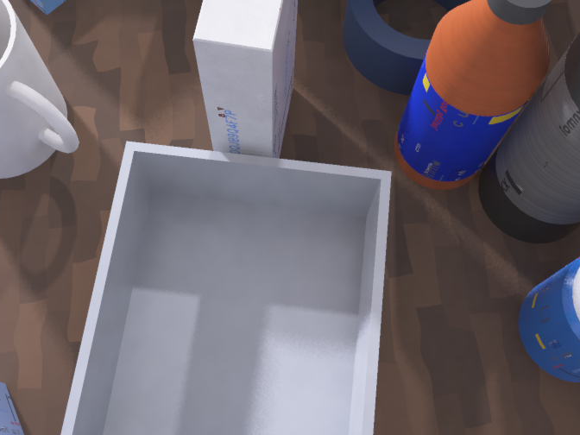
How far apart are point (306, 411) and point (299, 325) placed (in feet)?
0.178

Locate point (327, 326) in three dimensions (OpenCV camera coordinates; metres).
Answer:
(0.025, 0.072, 0.442)

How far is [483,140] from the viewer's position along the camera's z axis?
410 mm

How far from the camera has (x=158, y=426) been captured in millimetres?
417

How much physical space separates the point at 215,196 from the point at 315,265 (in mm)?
85

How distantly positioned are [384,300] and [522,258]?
0.332ft

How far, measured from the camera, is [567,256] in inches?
18.37

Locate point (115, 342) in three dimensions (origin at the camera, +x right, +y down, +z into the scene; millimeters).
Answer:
(-110, 79, 418)

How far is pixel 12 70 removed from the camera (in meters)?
0.396

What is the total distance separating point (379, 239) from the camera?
39.4 cm

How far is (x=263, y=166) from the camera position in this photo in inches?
16.11

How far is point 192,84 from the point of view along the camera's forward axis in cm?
50.7

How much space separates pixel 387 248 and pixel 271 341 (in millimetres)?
104

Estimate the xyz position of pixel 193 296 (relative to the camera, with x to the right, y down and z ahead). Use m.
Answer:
(-0.065, 0.053, 0.447)

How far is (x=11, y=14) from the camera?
0.398m

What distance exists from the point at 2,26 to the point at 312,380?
31.5cm

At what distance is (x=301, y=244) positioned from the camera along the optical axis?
0.461 meters
